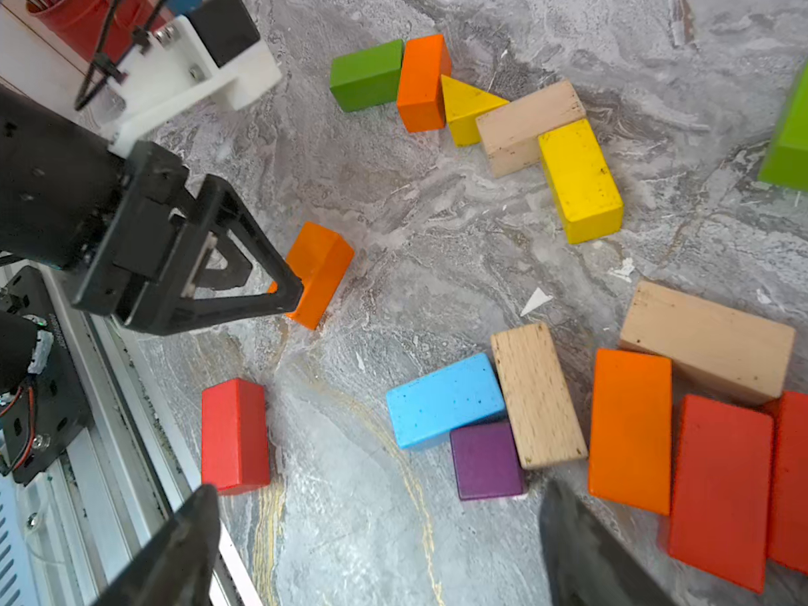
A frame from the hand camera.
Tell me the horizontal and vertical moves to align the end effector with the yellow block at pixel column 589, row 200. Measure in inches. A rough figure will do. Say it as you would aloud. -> Right by four inches, then up by zero inches
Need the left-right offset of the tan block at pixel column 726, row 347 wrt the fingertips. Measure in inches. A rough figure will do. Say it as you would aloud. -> Right by six inches
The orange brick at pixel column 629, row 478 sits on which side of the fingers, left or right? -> Right
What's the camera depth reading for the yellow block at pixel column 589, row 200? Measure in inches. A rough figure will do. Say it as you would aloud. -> Nine inches
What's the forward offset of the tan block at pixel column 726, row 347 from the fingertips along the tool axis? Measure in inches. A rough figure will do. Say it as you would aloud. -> Four inches
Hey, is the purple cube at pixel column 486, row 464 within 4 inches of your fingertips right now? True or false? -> False
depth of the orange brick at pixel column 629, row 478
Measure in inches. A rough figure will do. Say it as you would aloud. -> Seven inches
